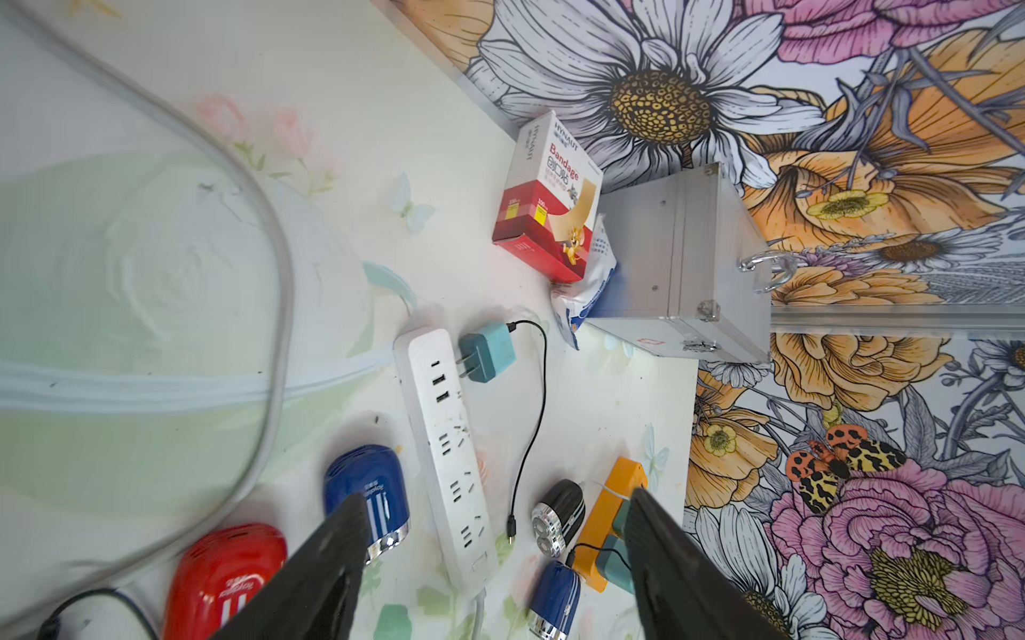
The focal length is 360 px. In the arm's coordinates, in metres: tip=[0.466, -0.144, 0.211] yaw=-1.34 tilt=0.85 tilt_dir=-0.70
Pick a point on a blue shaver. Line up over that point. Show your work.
Blue shaver: at (364, 472)
Spot straight below the gripper: (301, 390)
Offset right in the picture ~ 0.032 m
Offset up in the picture ~ -0.053 m
Picture right, in the arm's axes = (cos(yaw), sin(yaw)) = (cos(-1.34), sin(-1.34)) = (0.229, -0.973)
Picture up, in the arm's axes = (-sin(yaw), cos(yaw)) = (0.973, 0.229)
Move = offset right * picture right + offset up * picture up = 0.032 * (0.229, -0.973) + (-0.053) * (0.973, 0.229) = (-0.044, -0.043) m
Goal = tip + move = (0.466, -0.144) + (-0.044, -0.043) = (0.422, -0.187) m
Distance to move = sqrt((-0.044)**2 + (-0.043)**2) = 0.062 m
Lined up before moving (within 0.02 m)? 0.062 >= 0.02, so no
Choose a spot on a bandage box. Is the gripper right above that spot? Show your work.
Bandage box: at (553, 185)
Spot straight below the gripper: (301, 390)
Offset right in the picture ~ 0.218 m
Offset up in the picture ~ 0.169 m
Picture right, in the arm's axes = (cos(yaw), sin(yaw)) = (cos(-1.34), sin(-1.34)) = (0.229, -0.973)
Picture up, in the arm's axes = (-sin(yaw), cos(yaw)) = (0.973, 0.229)
Move = offset right * picture right + offset up * picture up = 0.218 * (0.229, -0.973) + 0.169 * (0.973, 0.229) = (0.214, -0.173) m
Goal = tip + move = (0.466, -0.144) + (0.214, -0.173) = (0.680, -0.317) m
Distance to move = sqrt(0.214**2 + (-0.173)**2) = 0.275 m
Lined up (within 0.02 m)? 0.275 >= 0.02, so no
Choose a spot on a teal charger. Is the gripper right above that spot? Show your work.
Teal charger: at (486, 345)
Spot straight below the gripper: (301, 390)
Offset right in the picture ~ 0.144 m
Offset up in the picture ~ 0.022 m
Picture right, in the arm's axes = (cos(yaw), sin(yaw)) = (cos(-1.34), sin(-1.34)) = (0.229, -0.973)
Picture up, in the arm's axes = (-sin(yaw), cos(yaw)) = (0.973, 0.229)
Move = offset right * picture right + offset up * picture up = 0.144 * (0.229, -0.973) + 0.022 * (0.973, 0.229) = (0.054, -0.135) m
Goal = tip + move = (0.466, -0.144) + (0.054, -0.135) = (0.520, -0.279) m
Distance to move = sqrt(0.054**2 + (-0.135)**2) = 0.145 m
Lined up (within 0.02 m)? 0.145 >= 0.02, so no
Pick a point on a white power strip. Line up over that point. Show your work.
White power strip: at (425, 361)
Spot straight below the gripper: (301, 390)
Offset right in the picture ~ 0.082 m
Offset up in the picture ~ 0.014 m
Picture right, in the arm's axes = (cos(yaw), sin(yaw)) = (cos(-1.34), sin(-1.34)) = (0.229, -0.973)
Picture up, in the arm's axes = (-sin(yaw), cos(yaw)) = (0.973, 0.229)
Move = offset right * picture right + offset up * picture up = 0.082 * (0.229, -0.973) + 0.014 * (0.973, 0.229) = (0.032, -0.077) m
Goal = tip + move = (0.466, -0.144) + (0.032, -0.077) = (0.498, -0.221) m
Distance to move = sqrt(0.032**2 + (-0.077)**2) = 0.083 m
Lined up before moving (within 0.02 m)? 0.083 >= 0.02, so no
